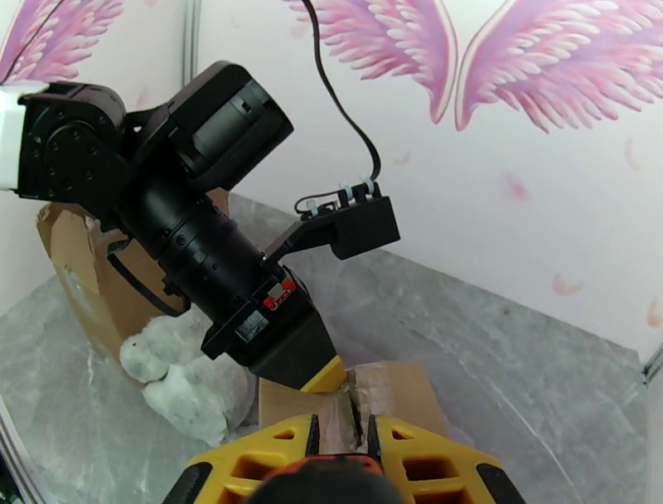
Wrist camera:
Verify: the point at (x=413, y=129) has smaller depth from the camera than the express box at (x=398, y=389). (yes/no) no
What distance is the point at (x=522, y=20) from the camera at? Looks like 37.8 cm.
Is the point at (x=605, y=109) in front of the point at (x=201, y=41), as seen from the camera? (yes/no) yes
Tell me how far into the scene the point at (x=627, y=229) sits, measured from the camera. It's 42.8 cm away.
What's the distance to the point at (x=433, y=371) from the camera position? Roughly 45.1 cm.
